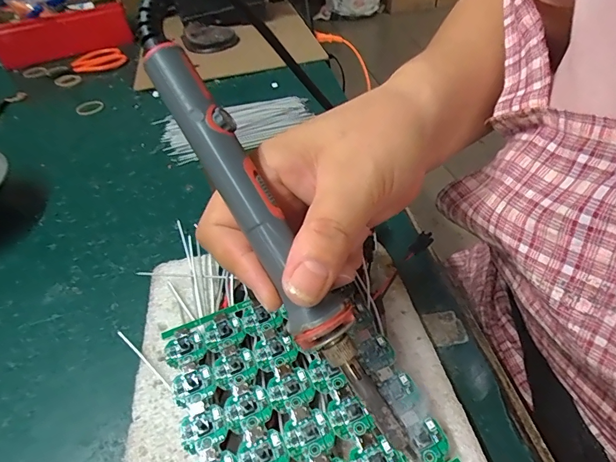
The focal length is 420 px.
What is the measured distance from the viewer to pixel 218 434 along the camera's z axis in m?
0.190

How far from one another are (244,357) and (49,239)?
0.729ft

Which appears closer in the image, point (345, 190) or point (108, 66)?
point (345, 190)

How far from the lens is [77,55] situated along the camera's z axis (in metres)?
0.640

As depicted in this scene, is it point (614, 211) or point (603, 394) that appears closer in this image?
point (614, 211)

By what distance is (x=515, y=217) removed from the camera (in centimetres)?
20.6

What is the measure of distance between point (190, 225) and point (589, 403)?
0.941 ft

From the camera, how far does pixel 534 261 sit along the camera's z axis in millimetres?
200

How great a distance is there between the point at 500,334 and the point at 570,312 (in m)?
0.108

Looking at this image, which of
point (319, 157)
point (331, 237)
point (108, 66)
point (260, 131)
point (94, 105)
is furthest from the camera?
point (108, 66)

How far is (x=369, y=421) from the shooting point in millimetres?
188

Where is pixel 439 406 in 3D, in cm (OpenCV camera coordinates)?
(6.4, 8.6, 20.4)

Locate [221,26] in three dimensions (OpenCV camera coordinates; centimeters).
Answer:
(-14.3, -33.8, 69.0)

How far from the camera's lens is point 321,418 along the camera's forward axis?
0.190 m

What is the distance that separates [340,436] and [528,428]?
0.110 m

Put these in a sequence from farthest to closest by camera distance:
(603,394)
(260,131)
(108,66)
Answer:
(108,66)
(260,131)
(603,394)

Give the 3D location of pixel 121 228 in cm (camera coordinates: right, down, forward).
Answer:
(-15.3, -0.2, 34.4)

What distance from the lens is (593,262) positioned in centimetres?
17.8

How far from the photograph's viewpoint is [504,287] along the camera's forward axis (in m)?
0.319

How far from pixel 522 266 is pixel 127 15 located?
0.712m

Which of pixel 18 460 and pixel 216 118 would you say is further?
pixel 18 460

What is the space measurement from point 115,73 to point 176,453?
57.7cm

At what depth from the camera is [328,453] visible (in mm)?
180
